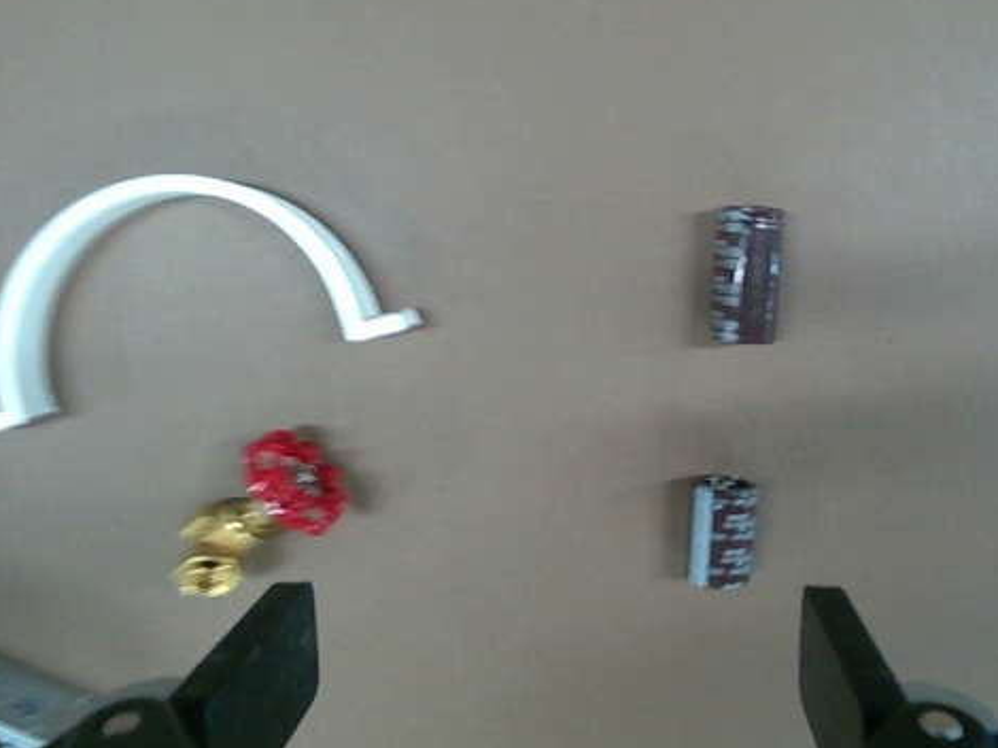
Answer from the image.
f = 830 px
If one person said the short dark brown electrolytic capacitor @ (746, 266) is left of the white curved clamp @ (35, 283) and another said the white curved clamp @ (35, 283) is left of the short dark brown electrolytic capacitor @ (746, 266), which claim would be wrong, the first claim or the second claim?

the first claim

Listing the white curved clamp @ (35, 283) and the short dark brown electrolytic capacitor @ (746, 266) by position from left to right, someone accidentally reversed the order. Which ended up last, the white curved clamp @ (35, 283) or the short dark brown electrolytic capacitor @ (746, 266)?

the white curved clamp

